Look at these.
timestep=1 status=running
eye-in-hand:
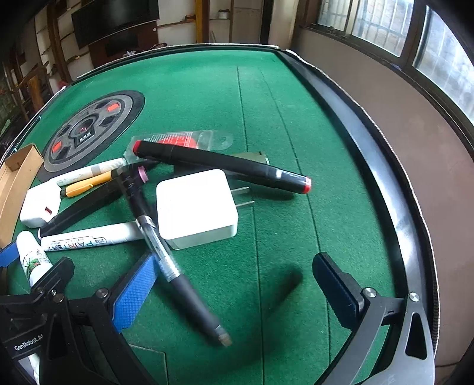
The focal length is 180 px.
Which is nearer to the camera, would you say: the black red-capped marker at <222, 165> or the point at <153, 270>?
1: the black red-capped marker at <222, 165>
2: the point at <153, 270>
2: the point at <153, 270>
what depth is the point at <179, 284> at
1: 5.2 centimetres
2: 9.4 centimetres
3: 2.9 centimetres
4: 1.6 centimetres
2: 9.4 centimetres
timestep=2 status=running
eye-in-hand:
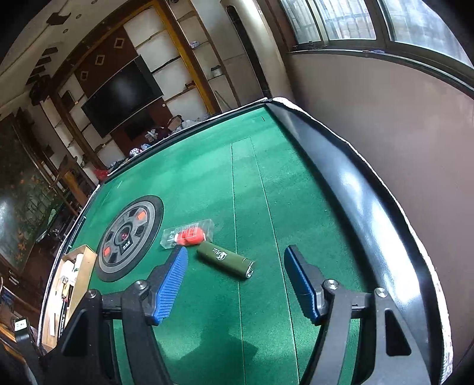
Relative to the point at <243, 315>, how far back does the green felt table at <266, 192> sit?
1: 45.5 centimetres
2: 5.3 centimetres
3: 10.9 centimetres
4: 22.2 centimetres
3: 10.9 centimetres
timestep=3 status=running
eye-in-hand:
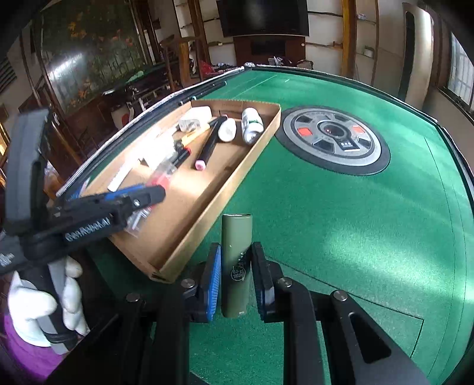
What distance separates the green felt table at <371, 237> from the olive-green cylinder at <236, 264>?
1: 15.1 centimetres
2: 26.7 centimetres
1: 15.1 centimetres
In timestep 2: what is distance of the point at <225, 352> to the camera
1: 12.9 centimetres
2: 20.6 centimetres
1: 12.9 centimetres
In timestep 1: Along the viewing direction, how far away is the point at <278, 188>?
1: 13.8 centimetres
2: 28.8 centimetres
1: 13.8 centimetres
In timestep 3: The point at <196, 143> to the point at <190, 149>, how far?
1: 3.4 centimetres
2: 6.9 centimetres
1: 3.4 centimetres
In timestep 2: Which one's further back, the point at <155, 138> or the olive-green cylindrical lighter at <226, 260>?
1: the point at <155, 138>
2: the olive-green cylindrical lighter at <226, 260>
1: the point at <155, 138>
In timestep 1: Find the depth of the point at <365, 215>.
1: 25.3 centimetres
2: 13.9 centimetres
2: 13.9 centimetres
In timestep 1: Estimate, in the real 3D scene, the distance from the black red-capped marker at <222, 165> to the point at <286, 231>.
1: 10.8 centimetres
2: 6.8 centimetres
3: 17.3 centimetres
2: 6.8 centimetres
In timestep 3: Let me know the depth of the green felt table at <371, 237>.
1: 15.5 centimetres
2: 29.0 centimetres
1: 15.5 centimetres
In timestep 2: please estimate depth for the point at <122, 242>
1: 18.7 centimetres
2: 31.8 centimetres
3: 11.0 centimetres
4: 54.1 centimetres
2: 31.8 centimetres
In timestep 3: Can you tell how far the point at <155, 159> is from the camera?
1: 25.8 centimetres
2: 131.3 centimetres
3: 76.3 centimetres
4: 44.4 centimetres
1: 25.8 centimetres
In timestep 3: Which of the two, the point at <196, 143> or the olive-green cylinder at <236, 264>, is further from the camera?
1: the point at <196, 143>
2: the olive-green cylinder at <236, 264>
1: the point at <196, 143>
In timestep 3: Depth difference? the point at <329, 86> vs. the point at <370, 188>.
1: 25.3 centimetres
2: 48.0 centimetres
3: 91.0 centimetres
1: 25.3 centimetres
